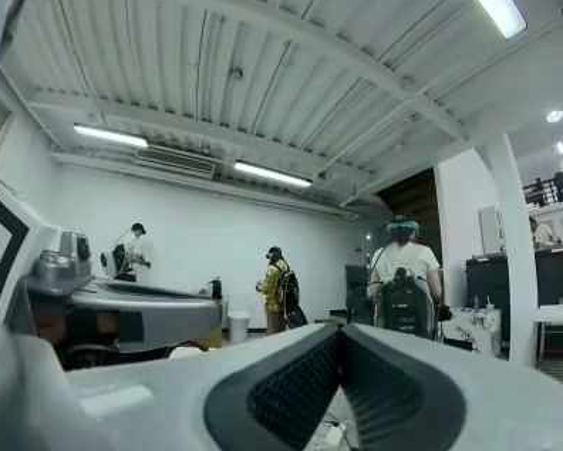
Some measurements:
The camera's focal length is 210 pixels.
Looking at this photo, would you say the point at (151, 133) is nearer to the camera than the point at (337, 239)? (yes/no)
yes
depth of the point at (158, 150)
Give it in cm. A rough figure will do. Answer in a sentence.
From the viewpoint of this photo, the point at (158, 150) is 315cm away.
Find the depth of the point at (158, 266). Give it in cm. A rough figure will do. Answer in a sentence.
The z-distance from the camera to the point at (158, 266) is 360cm.
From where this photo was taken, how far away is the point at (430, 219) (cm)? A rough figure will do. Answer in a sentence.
From the viewpoint of this photo, the point at (430, 219) is 310cm away.
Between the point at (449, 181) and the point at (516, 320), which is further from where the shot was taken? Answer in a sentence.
Of the pair the point at (516, 320) and the point at (449, 181), the one farther out is the point at (449, 181).
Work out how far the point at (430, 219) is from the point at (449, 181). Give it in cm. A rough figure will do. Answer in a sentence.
The estimated distance from the point at (449, 181) to the point at (430, 219) is 106cm.
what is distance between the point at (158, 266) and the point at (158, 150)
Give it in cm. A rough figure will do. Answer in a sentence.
The direct distance between the point at (158, 266) and the point at (158, 150) works out to 186cm.
